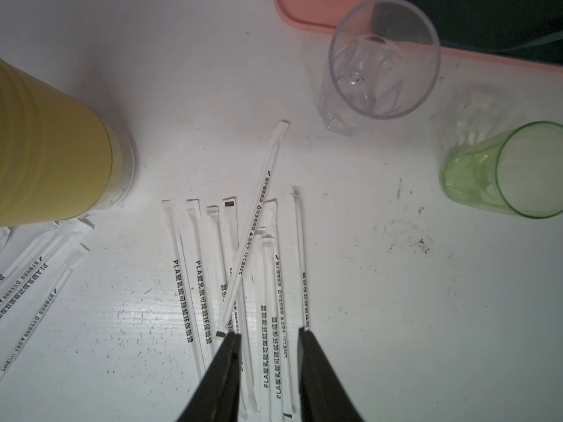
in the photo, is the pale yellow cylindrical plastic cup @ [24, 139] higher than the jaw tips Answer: yes
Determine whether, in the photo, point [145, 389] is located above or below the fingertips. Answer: below
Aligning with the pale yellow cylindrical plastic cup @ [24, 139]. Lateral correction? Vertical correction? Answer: left: 143 mm, then up: 60 mm
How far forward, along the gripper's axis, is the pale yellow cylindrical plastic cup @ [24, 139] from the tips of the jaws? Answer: 76 mm
